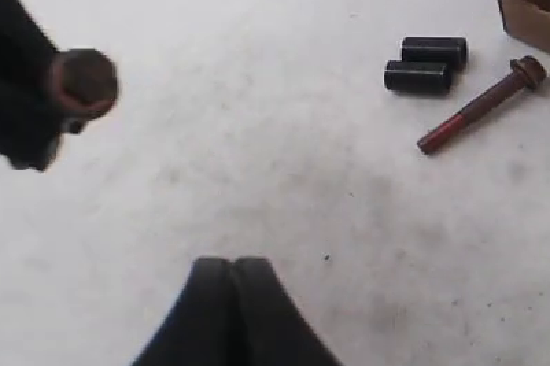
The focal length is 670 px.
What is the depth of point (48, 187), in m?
0.474
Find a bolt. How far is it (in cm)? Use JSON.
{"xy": [528, 71], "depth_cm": 34.8}
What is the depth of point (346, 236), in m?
0.354
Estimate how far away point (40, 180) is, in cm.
48.1
